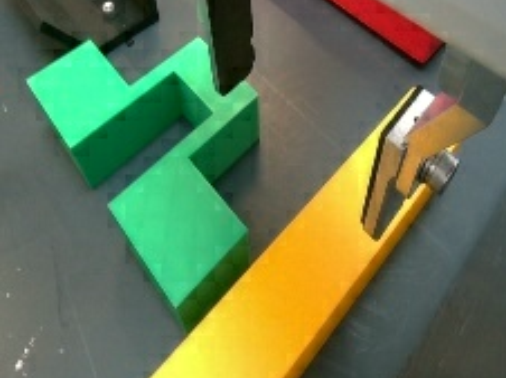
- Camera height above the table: 18.1 centimeters
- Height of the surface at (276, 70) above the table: 0.0 centimeters
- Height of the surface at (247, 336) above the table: 3.7 centimeters
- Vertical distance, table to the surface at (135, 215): 3.0 centimeters
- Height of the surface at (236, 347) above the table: 3.6 centimeters
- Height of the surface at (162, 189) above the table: 3.0 centimeters
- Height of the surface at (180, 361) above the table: 3.7 centimeters
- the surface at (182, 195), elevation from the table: 3.0 centimeters
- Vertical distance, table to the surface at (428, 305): 0.0 centimeters
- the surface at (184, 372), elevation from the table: 3.6 centimeters
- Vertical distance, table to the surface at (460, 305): 1.7 centimeters
